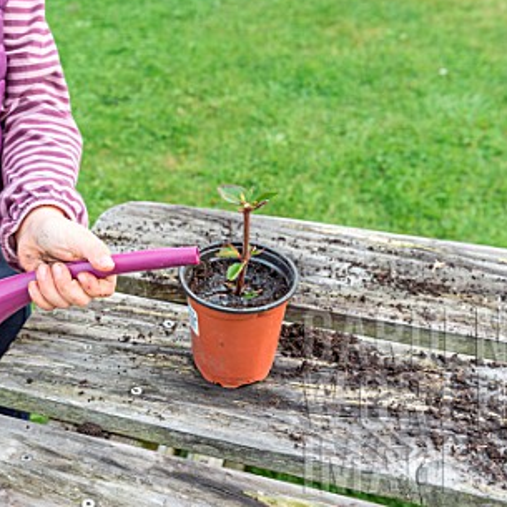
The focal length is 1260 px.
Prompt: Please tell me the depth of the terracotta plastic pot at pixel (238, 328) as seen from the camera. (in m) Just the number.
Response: 1.034

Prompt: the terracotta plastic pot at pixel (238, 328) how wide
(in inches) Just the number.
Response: 3.2

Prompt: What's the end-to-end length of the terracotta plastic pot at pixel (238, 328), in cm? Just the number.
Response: 12.2

